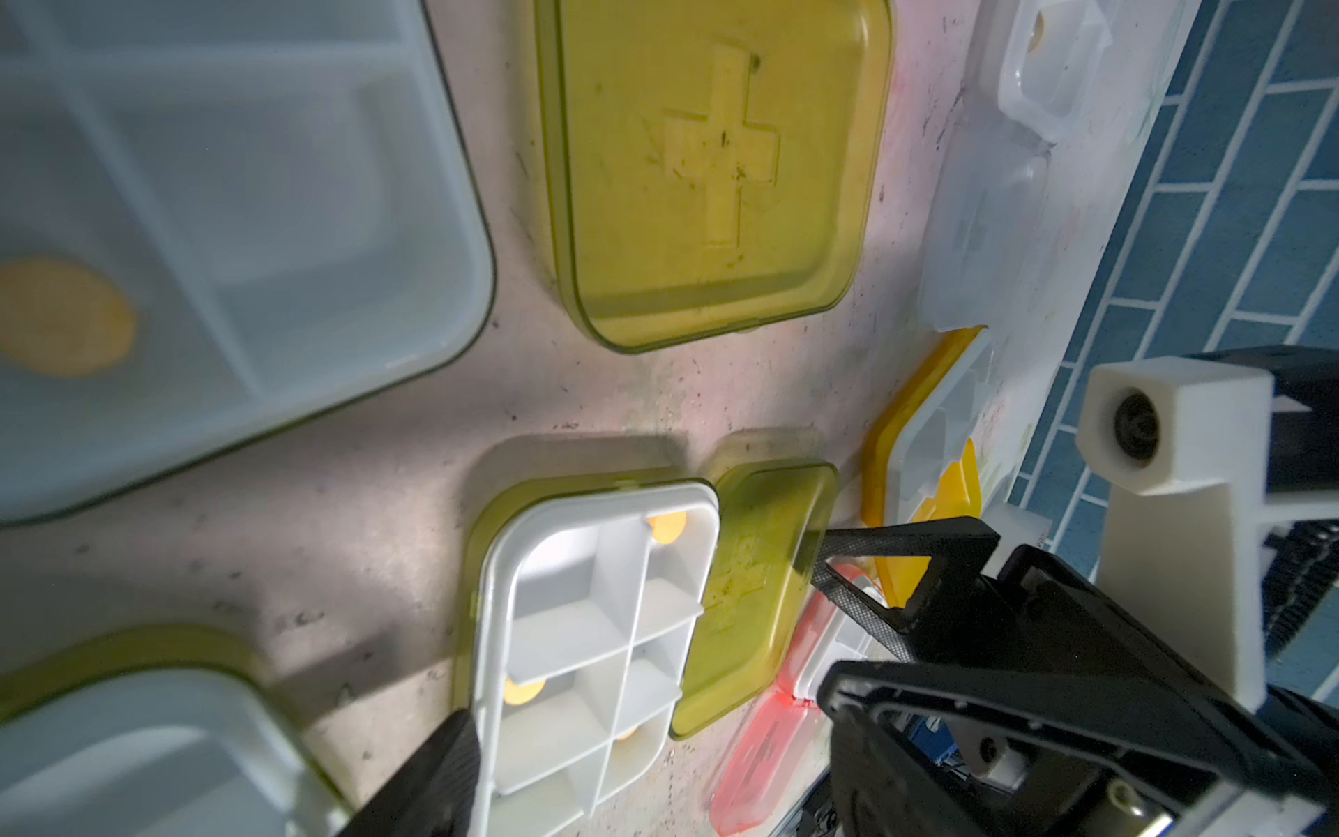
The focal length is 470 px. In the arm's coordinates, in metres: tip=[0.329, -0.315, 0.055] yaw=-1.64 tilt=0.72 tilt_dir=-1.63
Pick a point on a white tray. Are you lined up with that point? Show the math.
White tray: pixel (593, 637)
Spot straight below the gripper: (592, 645)
Gap right in the image ~ 0.001 m
Gap up in the image ~ 0.000 m
Image right, in the arm's axes = (cos(yaw), sin(yaw)) = (cos(-1.64), sin(-1.64)) = (-0.069, -0.998)
Image up, in the arm's axes = (-sin(yaw), cos(yaw)) = (0.998, -0.069)
Move = gap right * image right + gap up * image up = 0.001 * (-0.069, -0.998) + 0.000 * (0.998, -0.069) = (0.000, -0.001) m
New position = tip + move = (0.329, -0.315) + (0.000, -0.001) = (0.329, -0.316) m
Distance to move = sqrt(0.000**2 + (-0.001)**2) = 0.001 m
Lined up (within 0.02 m)? 0.001 < 0.02, so yes
